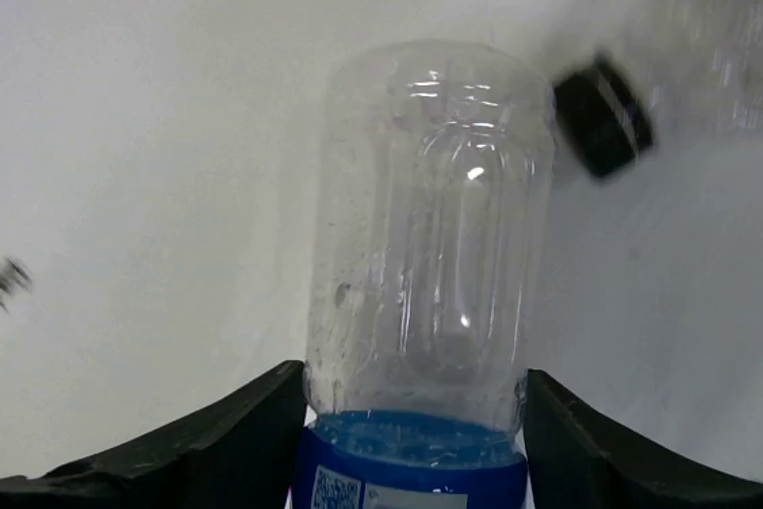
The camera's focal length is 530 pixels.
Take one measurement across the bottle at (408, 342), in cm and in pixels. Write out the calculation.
Actual span ~ 7.6 cm
Edges: (308, 334), (524, 352)
Span in pixels = sqrt((524 - 308)**2 + (352 - 334)**2) = 217 px
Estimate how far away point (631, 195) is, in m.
0.176
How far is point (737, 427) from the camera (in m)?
0.181
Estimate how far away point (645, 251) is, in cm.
17.7
